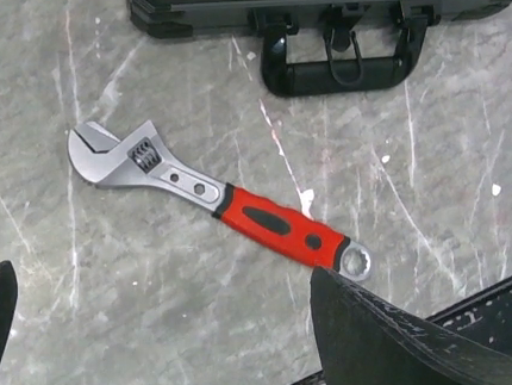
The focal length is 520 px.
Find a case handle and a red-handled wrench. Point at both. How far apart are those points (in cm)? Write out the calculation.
Case handle: pixel (325, 76), depth ≈ 40.9 cm
Red-handled wrench: pixel (129, 162), depth ≈ 38.3 cm
Difference across the image ≈ 17.0 cm
Depth difference = 40.9 − 38.3 = 2.6 cm
Total distance = √(difference across the image² + depth difference²) = √(17.0² + 2.6²) = 17.2 cm
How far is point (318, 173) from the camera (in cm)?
42.1
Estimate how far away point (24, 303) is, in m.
0.371
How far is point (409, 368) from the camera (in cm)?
8.6
